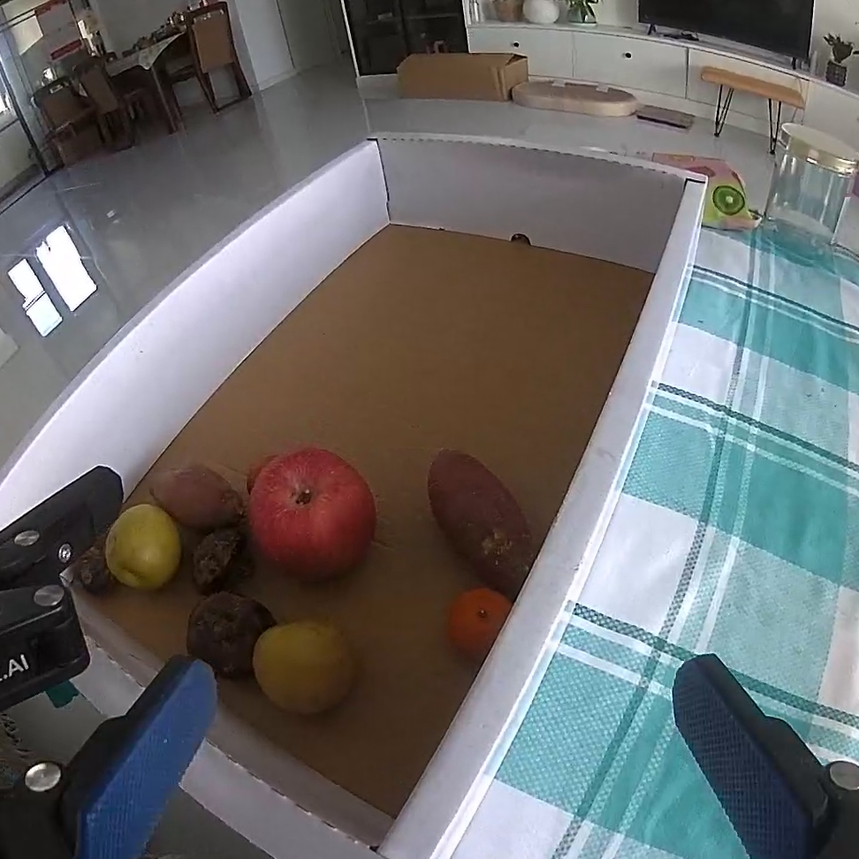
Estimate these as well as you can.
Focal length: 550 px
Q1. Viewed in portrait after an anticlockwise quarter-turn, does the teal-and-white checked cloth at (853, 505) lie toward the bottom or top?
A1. top

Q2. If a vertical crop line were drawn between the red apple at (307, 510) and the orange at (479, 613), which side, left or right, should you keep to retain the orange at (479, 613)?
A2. right

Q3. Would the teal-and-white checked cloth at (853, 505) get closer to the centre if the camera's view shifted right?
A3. yes

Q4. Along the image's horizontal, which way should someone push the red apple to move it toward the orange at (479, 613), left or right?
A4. right

